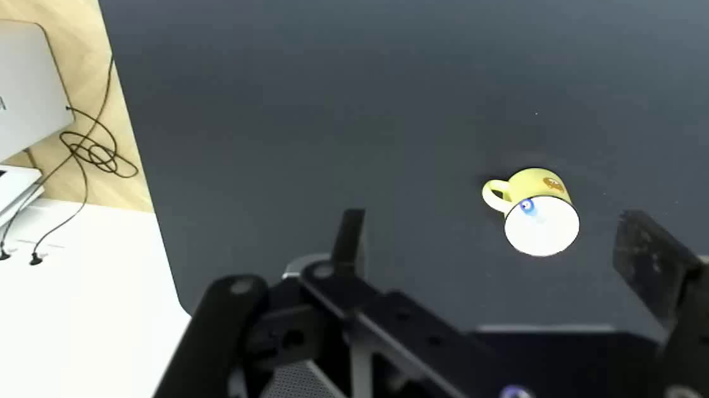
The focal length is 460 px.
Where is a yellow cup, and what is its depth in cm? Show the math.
Position in the image: (535, 206)
Edge pixels: (515, 174), (555, 253)
Span in pixels = sqrt((555 - 515)**2 + (253 - 174)**2) = 89 px
True span ~ 11.7 cm
Depth = focal length * true span / span in pixels = 460 * 11.7 / 89 = 60.5 cm
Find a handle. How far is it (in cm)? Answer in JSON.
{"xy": [496, 185], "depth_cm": 64.3}
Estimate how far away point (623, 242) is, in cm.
15.6
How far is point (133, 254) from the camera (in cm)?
166.4
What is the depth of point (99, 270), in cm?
159.5
